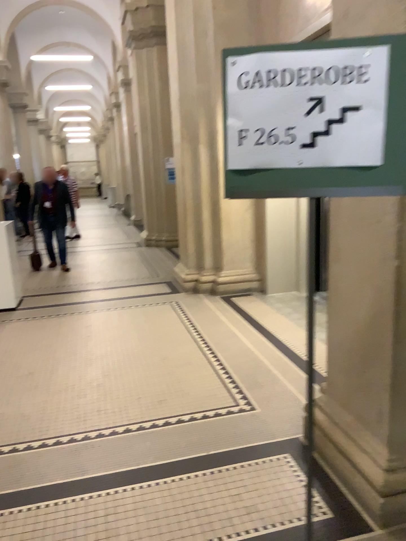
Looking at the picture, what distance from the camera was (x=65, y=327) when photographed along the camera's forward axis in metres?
4.53

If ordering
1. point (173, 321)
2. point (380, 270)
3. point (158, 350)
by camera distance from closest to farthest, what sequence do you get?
point (380, 270) → point (158, 350) → point (173, 321)

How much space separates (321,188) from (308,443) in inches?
68.5

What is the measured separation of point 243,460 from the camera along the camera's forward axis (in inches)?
93.0

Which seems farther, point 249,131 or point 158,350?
point 158,350

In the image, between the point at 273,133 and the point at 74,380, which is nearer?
the point at 273,133

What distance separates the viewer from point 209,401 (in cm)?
300

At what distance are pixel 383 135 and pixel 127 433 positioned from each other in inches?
85.6

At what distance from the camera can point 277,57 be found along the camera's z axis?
1.20 metres

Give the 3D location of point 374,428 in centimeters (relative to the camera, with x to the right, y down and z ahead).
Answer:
(76, 71, 202)

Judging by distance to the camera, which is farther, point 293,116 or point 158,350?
point 158,350

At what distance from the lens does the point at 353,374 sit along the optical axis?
217 centimetres

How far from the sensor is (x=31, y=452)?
8.25 ft

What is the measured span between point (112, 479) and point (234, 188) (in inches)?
67.0

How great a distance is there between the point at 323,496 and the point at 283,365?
56.3 inches

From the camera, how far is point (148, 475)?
2275 mm

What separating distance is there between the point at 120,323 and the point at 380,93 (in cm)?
380

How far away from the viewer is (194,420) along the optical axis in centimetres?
277

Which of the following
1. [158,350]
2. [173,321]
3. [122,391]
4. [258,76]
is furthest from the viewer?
[173,321]

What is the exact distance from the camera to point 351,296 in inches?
83.5

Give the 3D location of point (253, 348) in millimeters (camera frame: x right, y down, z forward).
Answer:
(422, 676, 3826)

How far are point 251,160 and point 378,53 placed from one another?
411 millimetres

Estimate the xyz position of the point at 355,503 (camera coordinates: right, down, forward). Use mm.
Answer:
(677, 1047, 2021)
